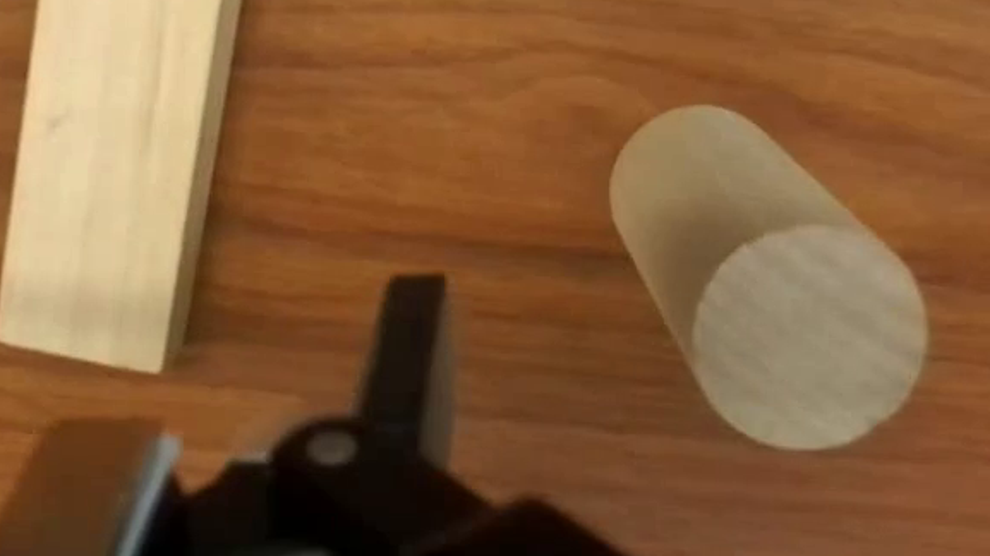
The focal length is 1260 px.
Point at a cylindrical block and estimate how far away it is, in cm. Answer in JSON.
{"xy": [783, 290], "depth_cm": 15.8}
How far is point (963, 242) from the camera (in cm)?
22.6
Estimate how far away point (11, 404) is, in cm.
23.6
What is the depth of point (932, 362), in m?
0.231
